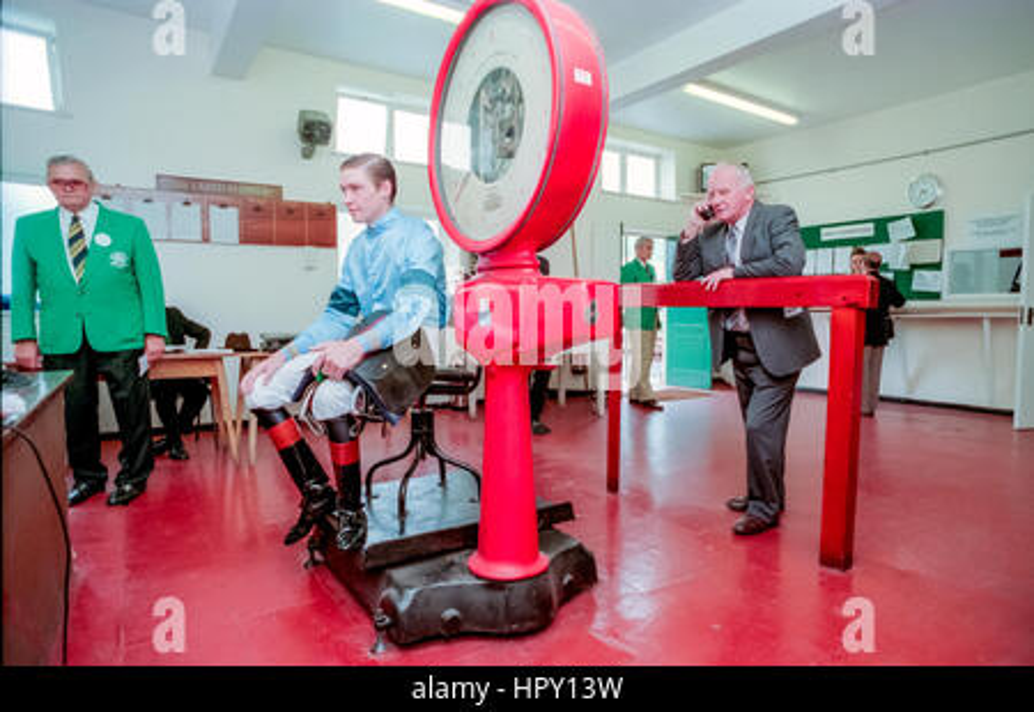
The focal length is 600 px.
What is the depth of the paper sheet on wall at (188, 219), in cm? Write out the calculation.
Opposite edges: (185, 201), (185, 241)
True size ~ 29.9 cm
Apparent size = 241 - 201 = 40 px
Distance = focal length * true size / apparent size = 600 * 29.9 / 40 = 448.5 cm
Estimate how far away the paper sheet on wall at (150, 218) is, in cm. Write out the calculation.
Opposite edges: (154, 200), (154, 240)
True size ~ 28.9 cm
Apparent size = 240 - 200 = 40 px
Distance = focal length * true size / apparent size = 600 * 28.9 / 40 = 433.5 cm
